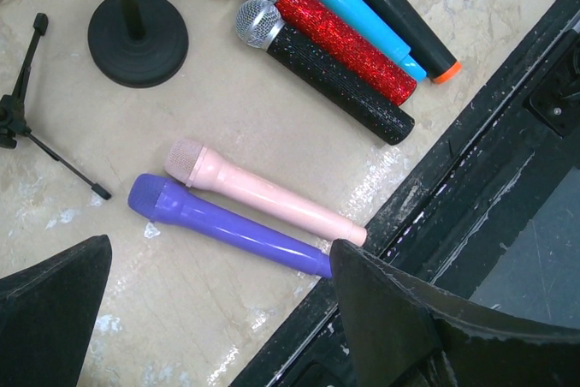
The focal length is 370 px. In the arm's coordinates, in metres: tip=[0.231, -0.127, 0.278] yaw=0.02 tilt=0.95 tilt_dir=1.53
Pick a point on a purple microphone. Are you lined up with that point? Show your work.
Purple microphone: pixel (230, 227)
Where the gripper would land if it went straight down: (210, 230)
Offset right in the picture ≈ 0.021 m
Offset up in the picture ≈ 0.005 m
Picture right, in the arm's axes = (cos(yaw), sin(yaw)) = (cos(0.02), sin(0.02)) = (1.000, 0.020)
Picture up, in the arm's axes = (-sin(yaw), cos(yaw)) = (-0.020, 1.000)
Move = offset right × picture right + offset up × picture up = 0.021 × (1.000, 0.020) + 0.005 × (-0.020, 1.000) = (0.021, 0.005) m
Goal = tip + move = (0.231, -0.127) + (0.021, 0.005) = (0.252, -0.122) m
Distance to move = √(0.021² + 0.005²) = 0.022 m
Lined up (within 0.02 m)? 0.022 ≥ 0.02, so no
